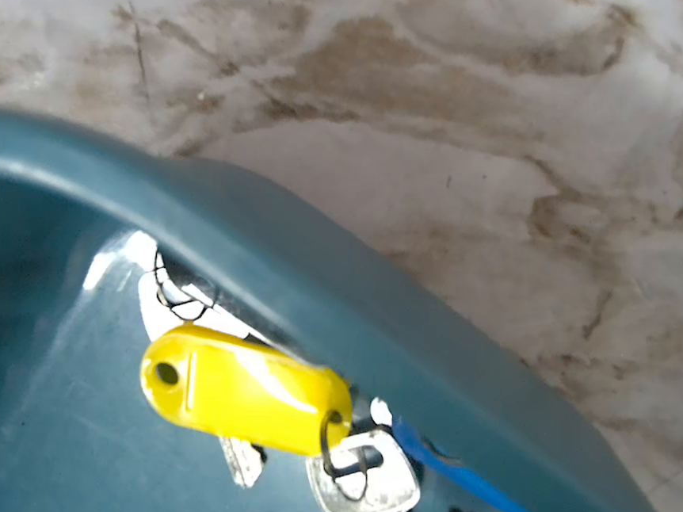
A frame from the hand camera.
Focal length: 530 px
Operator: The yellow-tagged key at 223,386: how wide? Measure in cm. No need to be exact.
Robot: 2 cm
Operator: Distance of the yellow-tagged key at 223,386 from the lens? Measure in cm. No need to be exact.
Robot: 12 cm
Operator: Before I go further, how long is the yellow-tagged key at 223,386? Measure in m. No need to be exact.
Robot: 0.05 m
